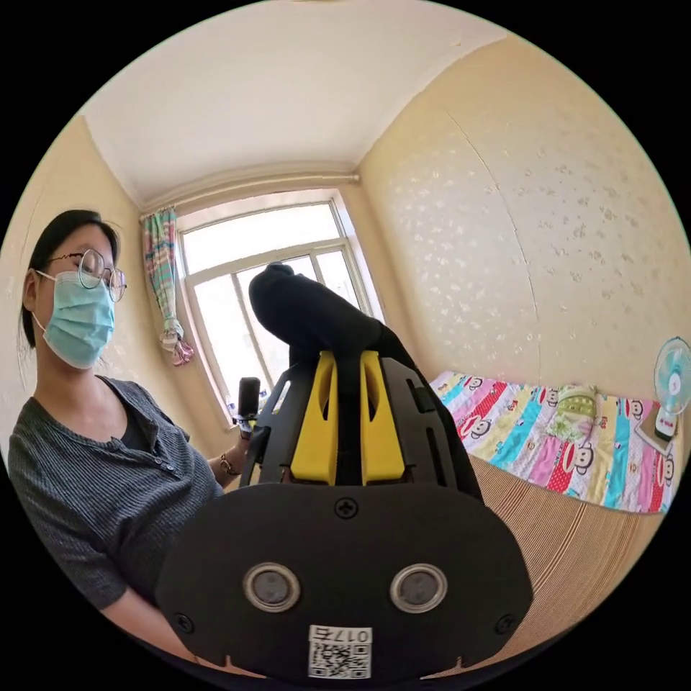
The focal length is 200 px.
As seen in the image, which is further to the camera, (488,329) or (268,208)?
(268,208)

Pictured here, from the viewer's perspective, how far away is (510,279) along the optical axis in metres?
1.11

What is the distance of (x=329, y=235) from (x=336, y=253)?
0.25 m

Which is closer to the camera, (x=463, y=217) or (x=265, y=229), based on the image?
(x=463, y=217)

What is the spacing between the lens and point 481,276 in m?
1.33

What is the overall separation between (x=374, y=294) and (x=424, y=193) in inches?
47.45

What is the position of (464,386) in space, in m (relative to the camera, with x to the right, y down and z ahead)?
(1.060, 0.304, 1.630)

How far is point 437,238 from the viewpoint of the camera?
1564 mm

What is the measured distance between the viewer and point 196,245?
5.527ft

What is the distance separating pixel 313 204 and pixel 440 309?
6.779 feet

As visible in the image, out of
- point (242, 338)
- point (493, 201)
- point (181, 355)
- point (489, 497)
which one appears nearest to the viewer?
point (489, 497)

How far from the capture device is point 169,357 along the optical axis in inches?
55.51

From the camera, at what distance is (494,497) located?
62.0cm

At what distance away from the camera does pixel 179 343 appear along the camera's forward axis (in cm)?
137.3

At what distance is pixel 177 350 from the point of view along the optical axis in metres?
1.36

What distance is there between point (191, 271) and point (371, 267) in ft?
6.68

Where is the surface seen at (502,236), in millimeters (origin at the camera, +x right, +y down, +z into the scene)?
(1098, -818, 1029)

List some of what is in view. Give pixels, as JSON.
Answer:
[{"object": "black pants", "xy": [309, 309]}, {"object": "window", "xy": [245, 288]}]
